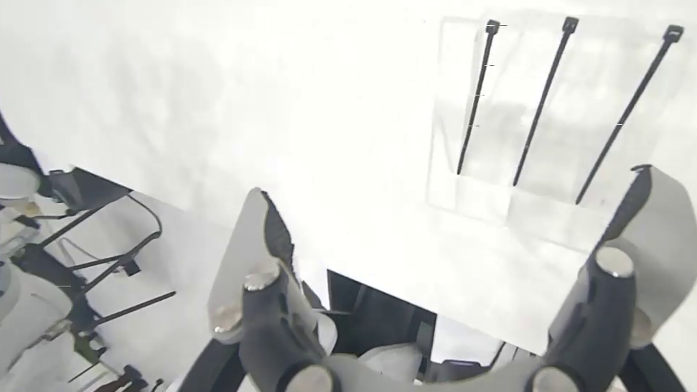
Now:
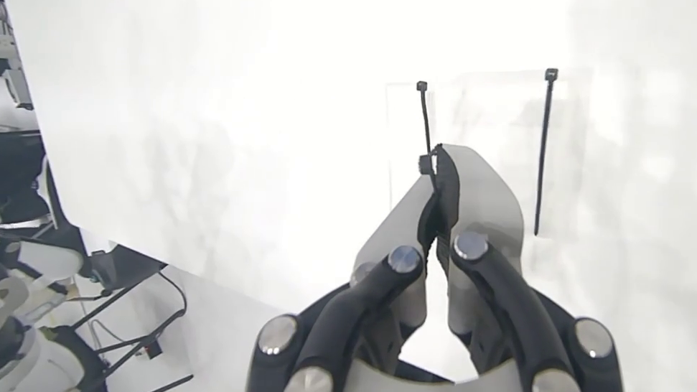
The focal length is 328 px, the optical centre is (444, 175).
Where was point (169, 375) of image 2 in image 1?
[150, 291]
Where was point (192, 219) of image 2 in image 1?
[173, 152]
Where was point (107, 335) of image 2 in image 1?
[79, 253]
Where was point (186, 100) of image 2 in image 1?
[154, 6]
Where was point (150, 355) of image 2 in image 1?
[128, 272]
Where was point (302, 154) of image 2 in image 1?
[313, 87]
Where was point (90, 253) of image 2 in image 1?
[46, 172]
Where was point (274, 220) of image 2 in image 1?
[276, 161]
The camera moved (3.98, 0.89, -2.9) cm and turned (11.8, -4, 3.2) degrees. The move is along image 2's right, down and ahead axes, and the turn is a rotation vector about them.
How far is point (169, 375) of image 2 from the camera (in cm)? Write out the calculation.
In image 1: (150, 291)
Lens distortion: too large to triangulate
Depth ~ 245.5 cm
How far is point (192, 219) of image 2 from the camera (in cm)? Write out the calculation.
In image 1: (173, 152)
Lens distortion: too large to triangulate
Depth ~ 35.8 cm
